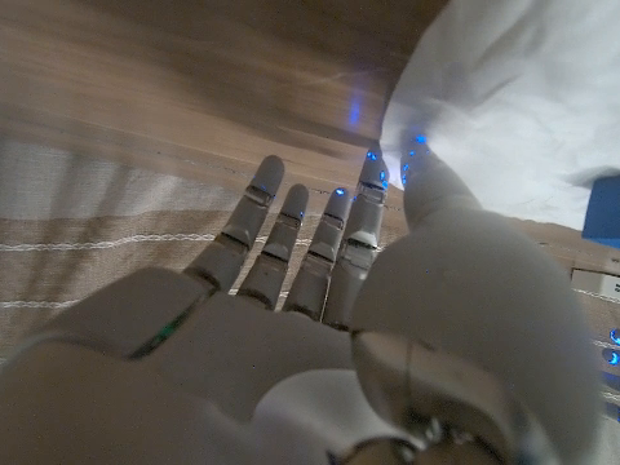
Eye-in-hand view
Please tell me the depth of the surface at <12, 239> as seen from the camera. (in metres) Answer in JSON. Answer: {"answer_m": 0.564}
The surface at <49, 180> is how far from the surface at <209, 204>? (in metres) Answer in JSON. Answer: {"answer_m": 0.287}
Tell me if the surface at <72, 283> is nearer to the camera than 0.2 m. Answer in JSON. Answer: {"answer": false}
